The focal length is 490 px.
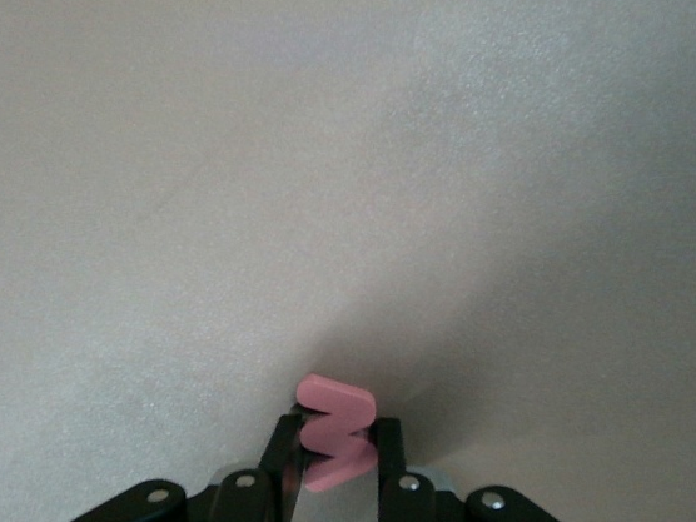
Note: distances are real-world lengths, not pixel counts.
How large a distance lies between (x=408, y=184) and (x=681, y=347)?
9.9 centimetres

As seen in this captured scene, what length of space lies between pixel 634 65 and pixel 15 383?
22.3cm

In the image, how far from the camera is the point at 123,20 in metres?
0.157

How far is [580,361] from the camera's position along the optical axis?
0.148 metres

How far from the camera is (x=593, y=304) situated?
14.7 centimetres

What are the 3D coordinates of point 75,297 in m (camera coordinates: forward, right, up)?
(0.162, -0.089, -0.012)

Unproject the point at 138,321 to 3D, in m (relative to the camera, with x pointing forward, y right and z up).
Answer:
(0.160, -0.068, -0.020)

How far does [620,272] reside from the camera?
0.146 meters

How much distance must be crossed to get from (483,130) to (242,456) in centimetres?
13.0

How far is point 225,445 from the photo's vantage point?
0.159 meters

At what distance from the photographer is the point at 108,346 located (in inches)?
6.36

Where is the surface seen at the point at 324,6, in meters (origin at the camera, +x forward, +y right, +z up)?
(0.152, -0.007, 0.078)

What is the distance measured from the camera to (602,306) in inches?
5.77

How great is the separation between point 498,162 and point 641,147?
1.71 inches

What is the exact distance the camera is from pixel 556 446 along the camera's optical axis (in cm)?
14.9

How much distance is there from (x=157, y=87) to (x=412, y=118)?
3.20 inches

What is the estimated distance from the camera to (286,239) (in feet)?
0.508
